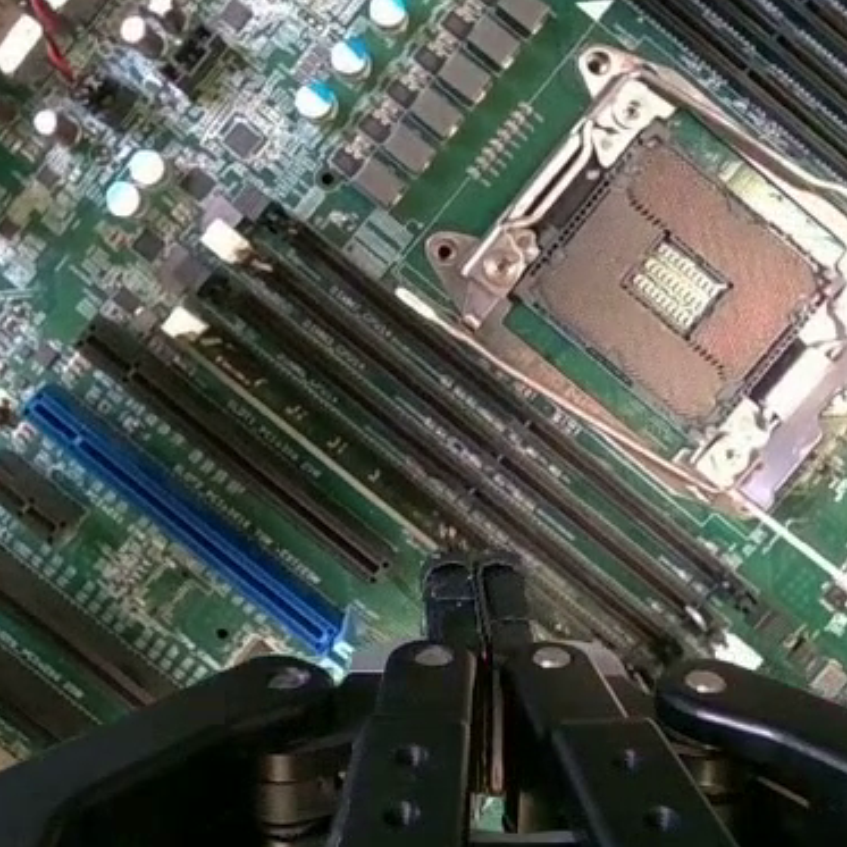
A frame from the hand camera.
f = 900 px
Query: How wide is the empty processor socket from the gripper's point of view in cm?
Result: My estimate is 6 centimetres.
